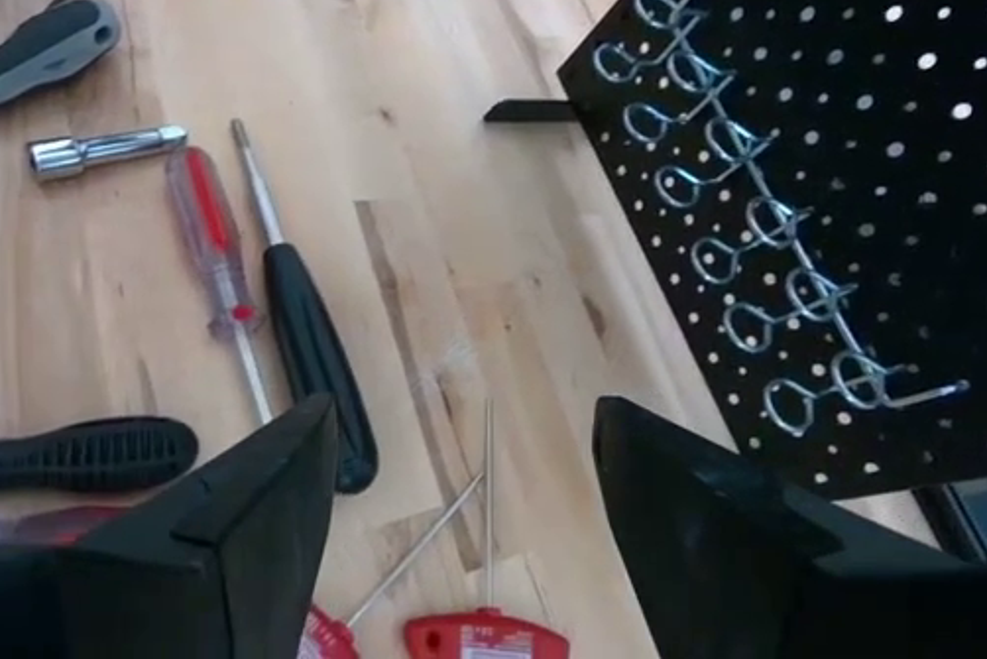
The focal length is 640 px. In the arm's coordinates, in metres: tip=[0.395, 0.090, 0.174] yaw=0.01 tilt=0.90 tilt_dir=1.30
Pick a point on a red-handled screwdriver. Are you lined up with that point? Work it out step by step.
Red-handled screwdriver: at (197, 195)
Going straight down, the gripper lands at: (284, 548)
Gap right in the picture ≈ -0.058 m
Gap up in the picture ≈ 0.142 m
Picture right, in the arm's axes = (cos(yaw), sin(yaw)) = (cos(0.01), sin(0.01)) = (1.000, 0.010)
Picture up, in the arm's axes = (-sin(yaw), cos(yaw)) = (-0.010, 1.000)
Move = gap right × picture right + gap up × picture up = -0.058 × (1.000, 0.010) + 0.142 × (-0.010, 1.000) = (-0.059, 0.141) m
Goal = tip + move = (0.395, 0.090) + (-0.059, 0.141) = (0.336, 0.231) m
Length of the move = √((-0.059)² + 0.141²) = 0.153 m
Lined up (within 0.02 m)? 0.153 ≥ 0.02, so no
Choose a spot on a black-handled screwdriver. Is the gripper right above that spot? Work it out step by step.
Black-handled screwdriver: at (105, 455)
Going straight down, the gripper lands at: (284, 548)
Gap right in the picture ≈ -0.072 m
Gap up in the picture ≈ 0.024 m
Picture right, in the arm's axes = (cos(yaw), sin(yaw)) = (cos(0.01), sin(0.01)) = (1.000, 0.010)
Picture up, in the arm's axes = (-sin(yaw), cos(yaw)) = (-0.010, 1.000)
Move = gap right × picture right + gap up × picture up = -0.072 × (1.000, 0.010) + 0.024 × (-0.010, 1.000) = (-0.072, 0.023) m
Goal = tip + move = (0.395, 0.090) + (-0.072, 0.023) = (0.323, 0.113) m
Length of the move = √((-0.072)² + 0.023²) = 0.076 m
Lined up (within 0.02 m)? 0.076 ≥ 0.02, so no
